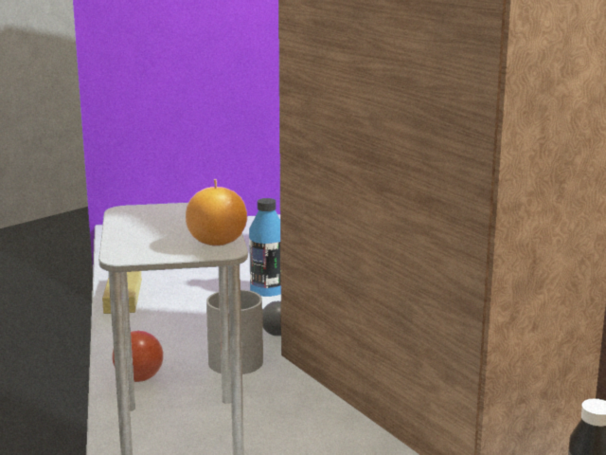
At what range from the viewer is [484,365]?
3.274 feet

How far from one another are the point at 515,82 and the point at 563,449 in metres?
0.445

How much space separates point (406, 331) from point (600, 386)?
0.729 metres

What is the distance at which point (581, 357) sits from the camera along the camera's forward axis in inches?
42.46

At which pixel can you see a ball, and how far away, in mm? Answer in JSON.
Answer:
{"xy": [145, 355], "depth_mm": 1252}

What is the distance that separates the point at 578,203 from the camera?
1.004 metres

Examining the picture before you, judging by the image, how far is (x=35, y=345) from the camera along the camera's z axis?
3.400 m

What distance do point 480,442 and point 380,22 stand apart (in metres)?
0.456

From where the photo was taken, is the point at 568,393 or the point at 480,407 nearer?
the point at 480,407

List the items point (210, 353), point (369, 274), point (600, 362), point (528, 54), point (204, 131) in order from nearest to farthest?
point (528, 54) → point (369, 274) → point (210, 353) → point (600, 362) → point (204, 131)

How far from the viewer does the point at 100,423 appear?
118.4 cm

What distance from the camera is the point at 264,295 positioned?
61.30 inches

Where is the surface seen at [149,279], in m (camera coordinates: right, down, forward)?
(-0.257, 0.086, 1.629)

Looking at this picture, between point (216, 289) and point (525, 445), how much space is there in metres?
0.661

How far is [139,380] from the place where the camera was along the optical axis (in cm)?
126.8

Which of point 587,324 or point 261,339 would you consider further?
point 261,339

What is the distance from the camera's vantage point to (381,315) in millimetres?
1133

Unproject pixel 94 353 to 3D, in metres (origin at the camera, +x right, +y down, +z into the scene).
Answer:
(-0.292, 0.176, 1.366)
